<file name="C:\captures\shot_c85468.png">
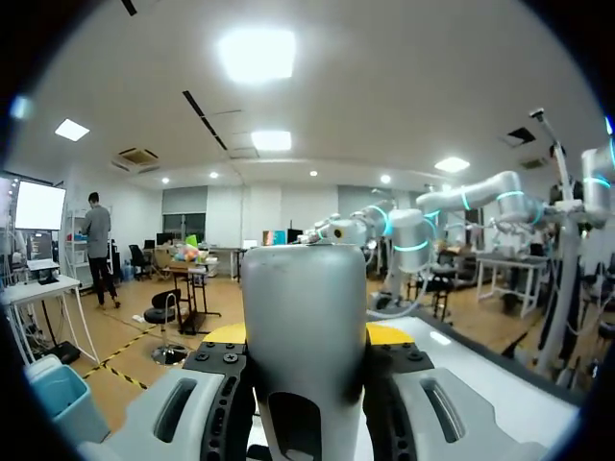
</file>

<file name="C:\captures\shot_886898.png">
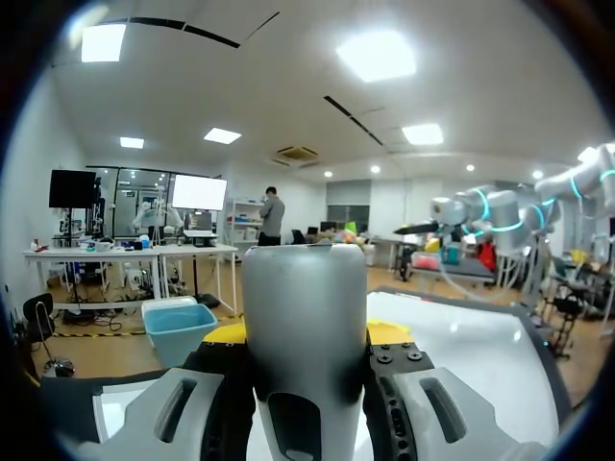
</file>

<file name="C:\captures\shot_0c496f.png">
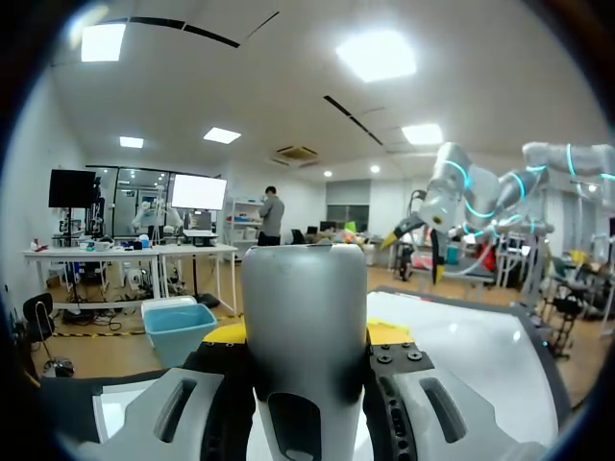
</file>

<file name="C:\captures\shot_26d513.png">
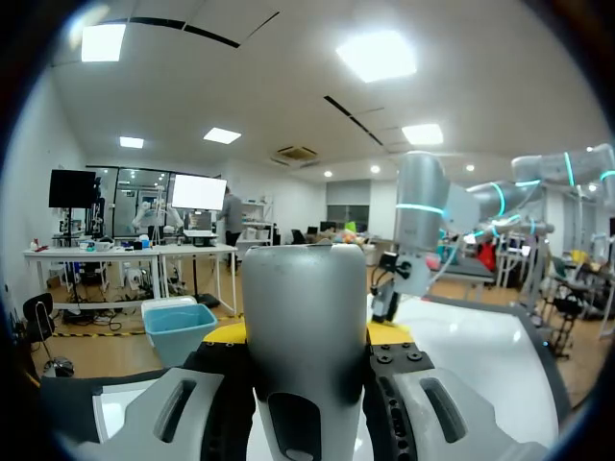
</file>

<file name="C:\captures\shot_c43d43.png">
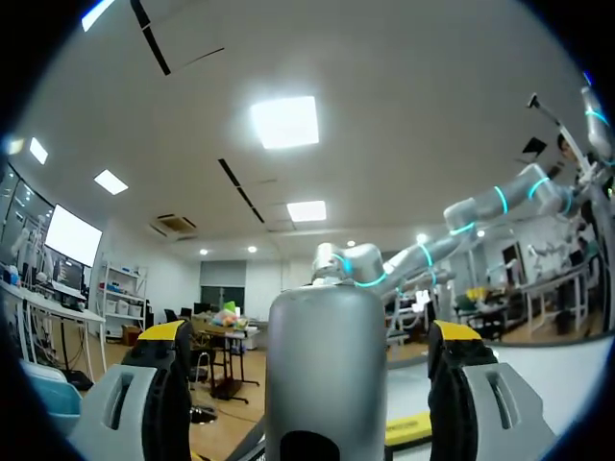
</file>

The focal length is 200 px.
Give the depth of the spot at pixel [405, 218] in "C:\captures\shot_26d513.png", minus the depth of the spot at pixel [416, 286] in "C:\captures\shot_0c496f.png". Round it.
-3.2 m.
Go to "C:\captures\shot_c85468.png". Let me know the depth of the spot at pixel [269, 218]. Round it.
Approx. 5.2 m.
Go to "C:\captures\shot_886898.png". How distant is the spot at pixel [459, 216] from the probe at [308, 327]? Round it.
Approx. 0.5 m.
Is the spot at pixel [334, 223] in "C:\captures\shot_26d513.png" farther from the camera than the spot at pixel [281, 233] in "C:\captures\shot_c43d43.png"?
Yes.
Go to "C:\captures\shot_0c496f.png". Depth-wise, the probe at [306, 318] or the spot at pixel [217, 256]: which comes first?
The probe at [306, 318].
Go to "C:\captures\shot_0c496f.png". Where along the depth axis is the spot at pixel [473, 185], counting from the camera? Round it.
Approx. 0.4 m.
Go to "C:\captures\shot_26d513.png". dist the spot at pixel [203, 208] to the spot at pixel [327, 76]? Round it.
Approx. 2.0 m.
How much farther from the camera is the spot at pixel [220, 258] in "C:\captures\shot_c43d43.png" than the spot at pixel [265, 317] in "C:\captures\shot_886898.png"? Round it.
5.2 m.
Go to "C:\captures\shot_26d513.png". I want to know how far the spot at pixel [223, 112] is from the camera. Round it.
Approx. 2.4 m.
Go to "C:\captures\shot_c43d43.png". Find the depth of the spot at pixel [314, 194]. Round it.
Approx. 3.0 m.
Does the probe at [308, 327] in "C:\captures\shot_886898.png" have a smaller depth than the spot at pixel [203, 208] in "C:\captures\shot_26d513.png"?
Yes.
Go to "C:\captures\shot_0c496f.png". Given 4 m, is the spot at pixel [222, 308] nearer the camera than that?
Yes.
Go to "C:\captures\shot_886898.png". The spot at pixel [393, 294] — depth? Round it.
Approx. 0.7 m.
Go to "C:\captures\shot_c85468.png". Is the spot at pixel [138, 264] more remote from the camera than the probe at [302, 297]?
Yes.
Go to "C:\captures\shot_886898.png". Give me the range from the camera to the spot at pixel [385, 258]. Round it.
Approx. 5.4 m.
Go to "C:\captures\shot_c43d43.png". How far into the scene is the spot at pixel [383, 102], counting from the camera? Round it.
Approx. 1.5 m.
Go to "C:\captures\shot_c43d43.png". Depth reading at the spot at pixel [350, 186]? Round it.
Approx. 2.8 m.
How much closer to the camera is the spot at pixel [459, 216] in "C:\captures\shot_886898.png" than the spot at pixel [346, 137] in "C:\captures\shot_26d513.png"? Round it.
2.9 m.
